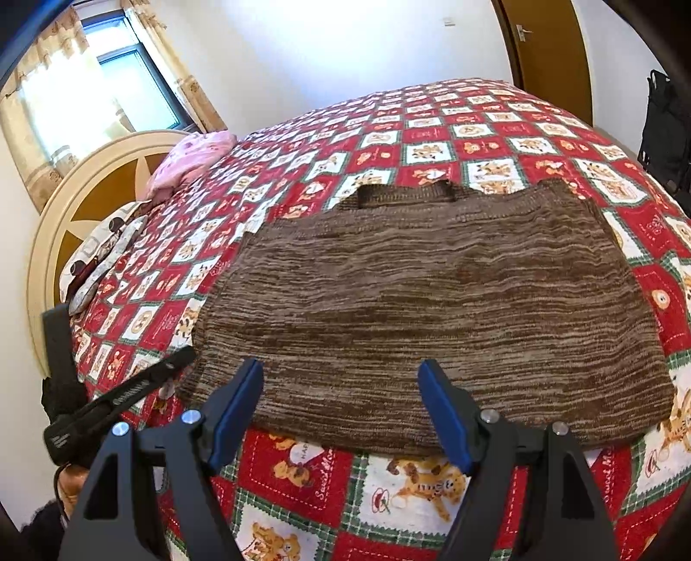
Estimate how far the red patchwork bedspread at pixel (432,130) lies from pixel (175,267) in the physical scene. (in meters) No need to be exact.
0.58 m
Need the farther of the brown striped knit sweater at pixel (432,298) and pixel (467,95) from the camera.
Pixel (467,95)
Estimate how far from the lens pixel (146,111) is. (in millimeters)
1166 mm
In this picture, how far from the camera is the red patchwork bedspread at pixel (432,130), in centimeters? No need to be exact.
44 cm
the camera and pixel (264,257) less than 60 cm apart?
Yes
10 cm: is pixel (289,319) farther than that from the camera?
Yes
